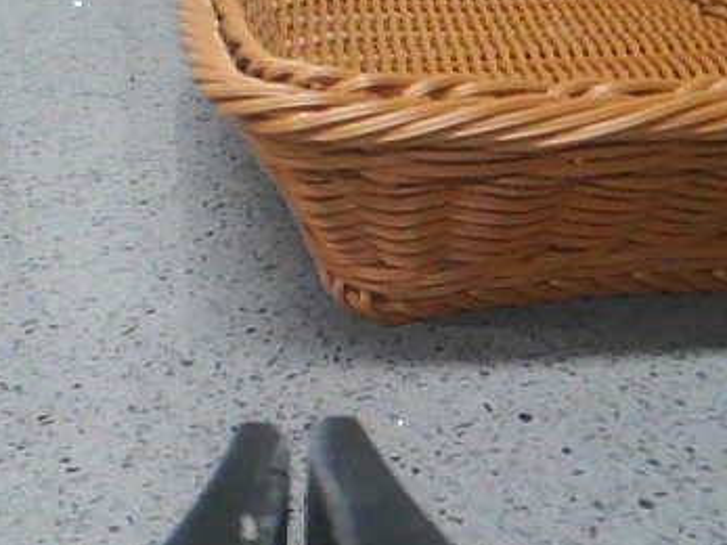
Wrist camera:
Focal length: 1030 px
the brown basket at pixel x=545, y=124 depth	0.187 m
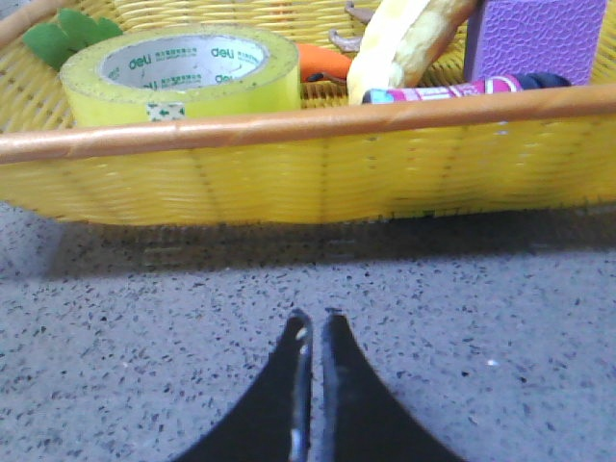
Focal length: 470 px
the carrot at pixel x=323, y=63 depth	0.303 m
